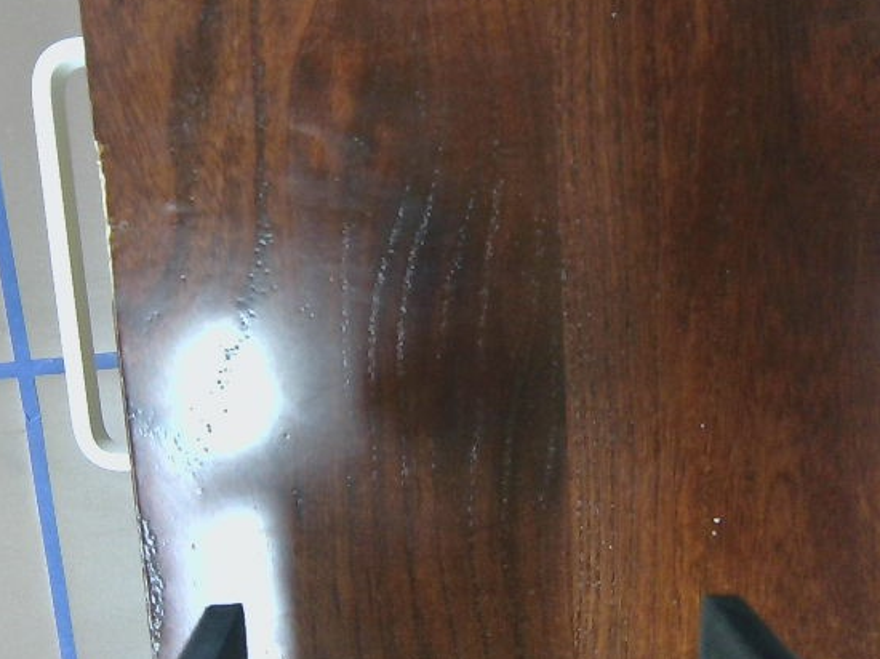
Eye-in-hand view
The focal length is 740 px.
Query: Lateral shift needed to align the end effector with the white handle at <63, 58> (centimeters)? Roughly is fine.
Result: left: 14 centimeters
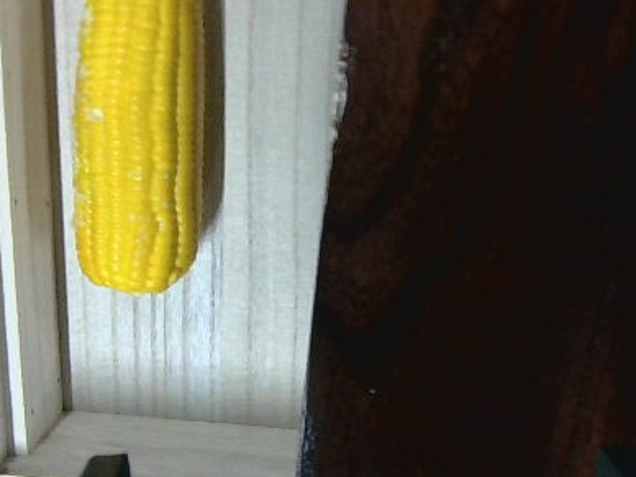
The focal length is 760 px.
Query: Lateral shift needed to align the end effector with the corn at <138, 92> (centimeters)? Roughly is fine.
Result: left: 7 centimeters
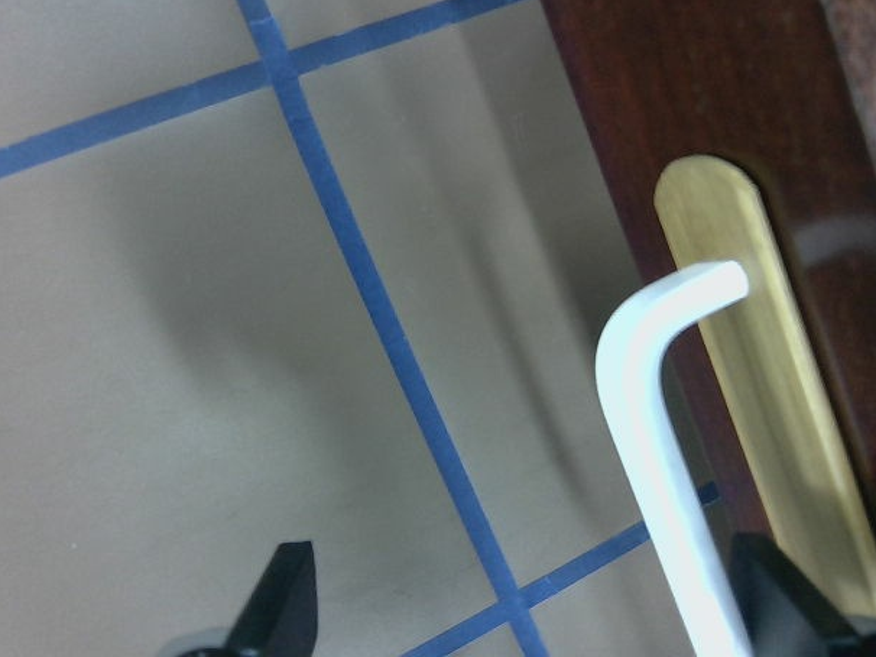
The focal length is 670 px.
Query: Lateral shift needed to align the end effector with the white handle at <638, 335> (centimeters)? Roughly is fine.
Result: right: 2 centimeters
